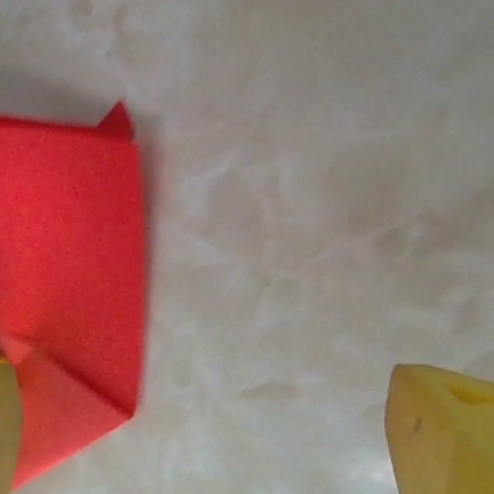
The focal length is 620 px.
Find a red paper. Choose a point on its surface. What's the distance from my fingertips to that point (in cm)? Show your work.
Where the fingertips would meet: pixel (204, 395), depth ≈ 9.3 cm
Red paper: pixel (52, 191), depth ≈ 22.5 cm
Forward = object depth - fingertip depth = 22.5 - 9.3 = 13.2 cm
Right of the fingertips ≈ -5.5 cm
Down from the fingertips ≈ -2.5 cm
Straight-line distance = √(forward² + right² + down²) = √(13.2² + (-5.5)² + (-2.5)²) = 14.5 cm
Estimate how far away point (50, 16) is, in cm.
23.5
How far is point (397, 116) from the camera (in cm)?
14.5
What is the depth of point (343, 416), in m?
0.162
